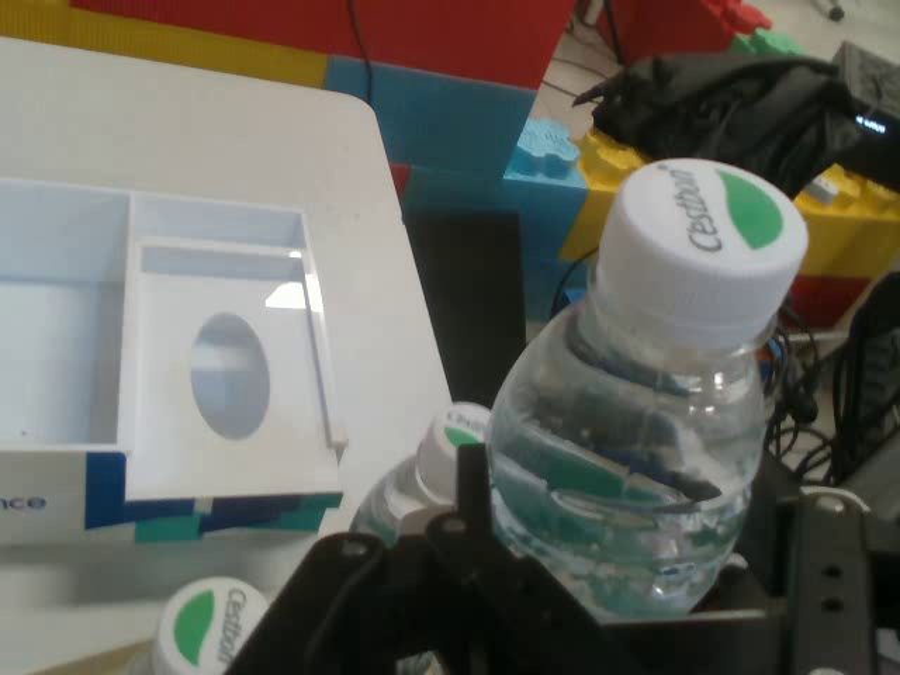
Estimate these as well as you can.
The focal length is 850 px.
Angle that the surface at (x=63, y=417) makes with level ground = 1°
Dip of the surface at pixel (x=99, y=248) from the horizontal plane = 90°
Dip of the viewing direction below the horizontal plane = 41°
